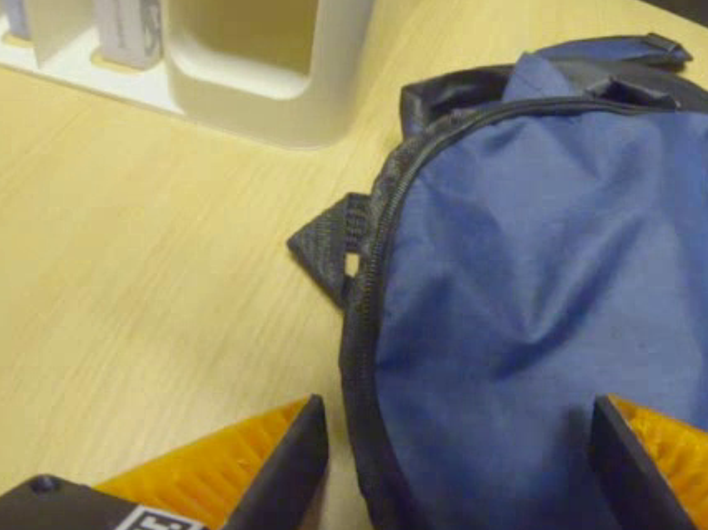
In this image, the depth of the point at (156, 307) is roughly 9.1 inches.
A string stretched from the point at (219, 91) to the point at (5, 183) would measure 5.5 inches.
Of the point at (5, 183) and the point at (24, 351), nearest the camera position is the point at (24, 351).
